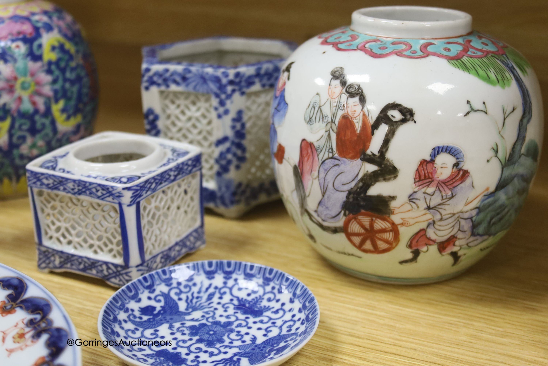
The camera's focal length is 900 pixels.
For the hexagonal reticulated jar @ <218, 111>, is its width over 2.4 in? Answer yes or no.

Yes

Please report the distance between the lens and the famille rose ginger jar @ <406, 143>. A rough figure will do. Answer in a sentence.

Measured from the camera, the famille rose ginger jar @ <406, 143> is 21 in away.

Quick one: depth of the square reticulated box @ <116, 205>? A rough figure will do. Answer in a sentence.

The scene depth at the square reticulated box @ <116, 205> is 23 in.

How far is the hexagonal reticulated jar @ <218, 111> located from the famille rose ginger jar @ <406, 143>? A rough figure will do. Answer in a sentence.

Measured point to point, the hexagonal reticulated jar @ <218, 111> and the famille rose ginger jar @ <406, 143> are 7 in apart.

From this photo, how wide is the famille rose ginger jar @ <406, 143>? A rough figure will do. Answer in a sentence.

Side to side, the width of the famille rose ginger jar @ <406, 143> is about 7 in.

